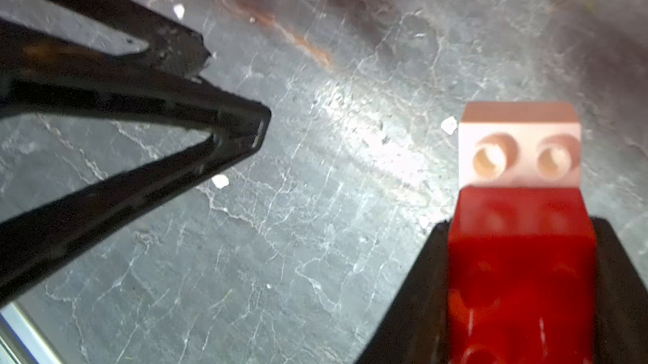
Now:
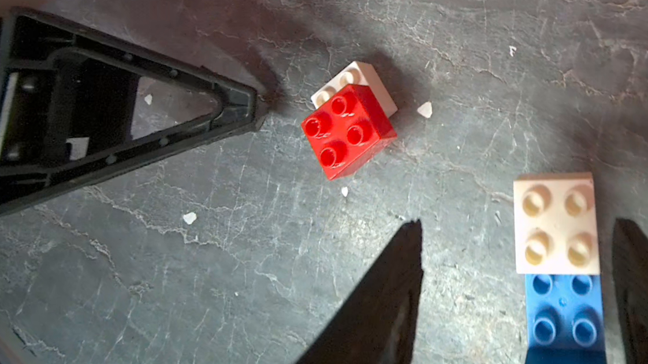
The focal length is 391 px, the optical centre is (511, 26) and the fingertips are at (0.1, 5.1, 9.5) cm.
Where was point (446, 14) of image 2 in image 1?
[609, 55]
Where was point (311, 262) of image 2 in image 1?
[367, 285]
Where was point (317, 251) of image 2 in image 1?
[376, 276]
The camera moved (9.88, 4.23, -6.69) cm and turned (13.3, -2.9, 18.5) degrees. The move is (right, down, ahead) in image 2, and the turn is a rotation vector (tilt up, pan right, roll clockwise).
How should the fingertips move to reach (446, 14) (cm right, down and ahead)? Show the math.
In image 1: (609, 55)
Lens distortion: small
Corrected for the turn = (609, 55) rotated by (-13.3, 2.9, -18.5) degrees = (653, 111)
Disparity in x = 653 - 446 = 207 px
Pixels from centre = 653 - 511 = 142 px
Depth = (focal length · move right - pixels from centre · move ahead) / disparity = (391 · 9.88 - 142 · (-6.69)) / 207 = (3863.08 - (-949.98)) / 207 = 4813.06 / 207 = 23.3 cm
Right of the camera = (x - centre x) · depth / focal length = (446 - 511) · 23.3 / 391 = -3.9 cm
Down from the camera = (y - centre y) · depth / focal length = (14 - 26) · 23.3 / 391 = -0.7 cm
From the fingertips = (right, down, depth) - fingertips = (-3.9, -0.7, 23.3) - (0.1, 5.1, 9.5) = (-4.0, -5.8, 13.8) cm
Between the fingers? no
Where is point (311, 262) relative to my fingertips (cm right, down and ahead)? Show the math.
In image 1: (367, 285)
Lens distortion: small
Corrected for the turn = (367, 285) rotated by (-13.3, 2.9, -18.5) degrees = (483, 476)
Disparity in y = 476 - 262 = 214 px
Pixels from centre = 476 - 26 = 450 px
Depth = (focal length · move down - pixels from centre · move ahead) / disparity = (391 · 4.23 - 450 · (-6.69)) / 214 = (1653.93 - (-3010.5)) / 214 = 4664.43 / 214 = 21.8 cm
Right of the camera ≈ -11.2 cm
Down from the camera ≈ 12.3 cm
From the fingertips = (right, down, depth) - fingertips = (-11.2, 12.3, 21.8) - (0.1, 5.1, 9.5) = (-11.3, 7.2, 12.3) cm
Between the fingers? no
